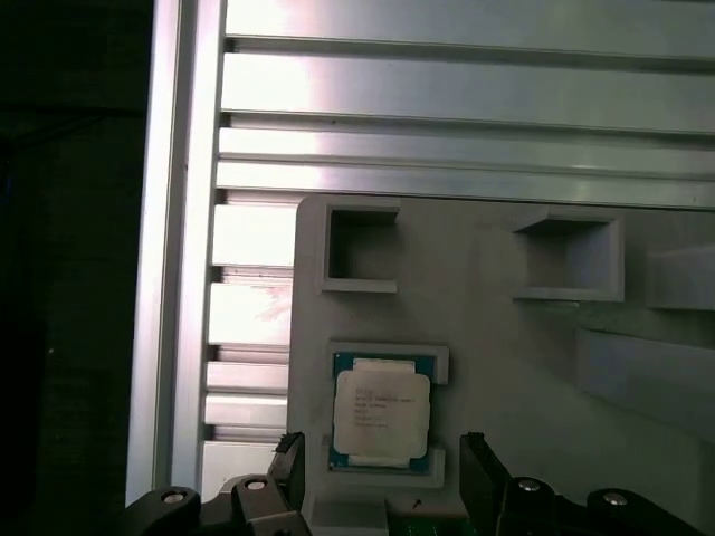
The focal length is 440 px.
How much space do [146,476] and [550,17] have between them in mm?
315

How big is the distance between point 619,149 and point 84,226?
1.149 metres

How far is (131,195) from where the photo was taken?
1.058 meters

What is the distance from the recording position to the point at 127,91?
3.474 ft

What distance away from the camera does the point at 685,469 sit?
21.8 centimetres

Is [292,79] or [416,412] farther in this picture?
[292,79]

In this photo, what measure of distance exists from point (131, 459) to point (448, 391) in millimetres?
162

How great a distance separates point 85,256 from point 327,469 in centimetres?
107.5

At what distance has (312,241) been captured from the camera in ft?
0.722

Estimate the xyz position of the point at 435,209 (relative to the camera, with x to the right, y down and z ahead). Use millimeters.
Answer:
(39, -32, 221)

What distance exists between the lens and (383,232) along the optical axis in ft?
0.724

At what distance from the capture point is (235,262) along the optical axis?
8.88 inches

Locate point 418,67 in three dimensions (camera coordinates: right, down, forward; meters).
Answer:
(0.032, -0.107, 0.229)

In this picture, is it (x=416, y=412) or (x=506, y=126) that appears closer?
(x=416, y=412)

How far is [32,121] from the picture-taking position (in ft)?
3.476

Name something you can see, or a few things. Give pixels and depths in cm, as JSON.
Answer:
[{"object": "cpu", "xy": [380, 415], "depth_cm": 20.0}]

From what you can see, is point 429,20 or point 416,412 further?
point 429,20

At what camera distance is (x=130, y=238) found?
1.057 meters
